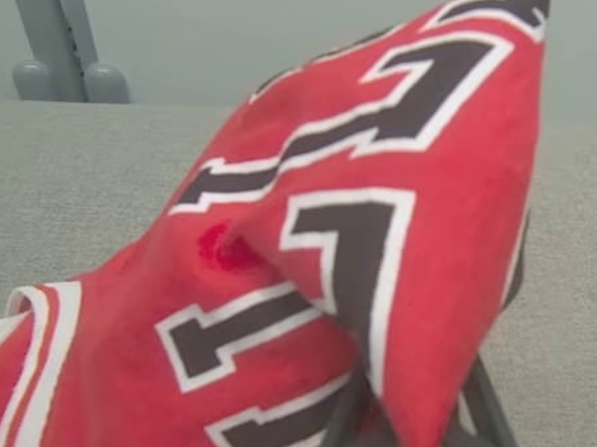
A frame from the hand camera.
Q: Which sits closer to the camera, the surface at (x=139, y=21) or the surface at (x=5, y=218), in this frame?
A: the surface at (x=5, y=218)
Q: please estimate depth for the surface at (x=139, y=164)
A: roughly 34.6 centimeters
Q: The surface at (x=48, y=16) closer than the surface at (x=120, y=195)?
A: no
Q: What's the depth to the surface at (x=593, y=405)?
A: roughly 22.1 centimeters
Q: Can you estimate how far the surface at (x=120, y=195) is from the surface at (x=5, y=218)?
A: roughly 4.8 centimeters
